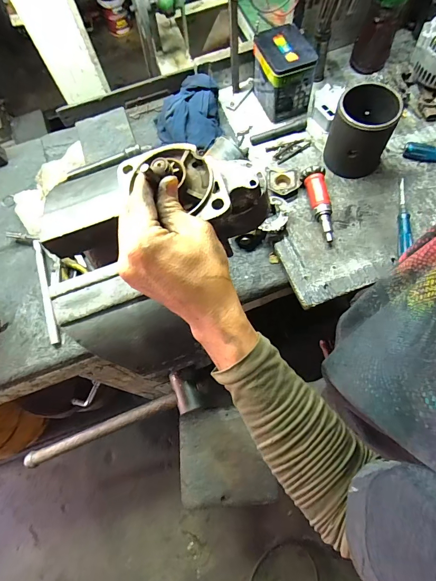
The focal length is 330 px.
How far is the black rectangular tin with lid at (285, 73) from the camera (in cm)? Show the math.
Opposite edges: (285, 24), (285, 120)
Actual span ≈ 21.1 cm
Span in the image = 120 - 24 = 96 px
Distance from the camera = focal length × actual span / span in the image = 330 × 21.1 / 96 = 72.5 cm
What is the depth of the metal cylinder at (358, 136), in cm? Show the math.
Opposite edges: (382, 84), (339, 177)
Actual span ≈ 19.8 cm
Span in the image = √((382 - 339)² + (177 - 84)²) = 102 px
Distance from the camera = focal length × actual span / span in the image = 330 × 19.8 / 102 = 64.1 cm
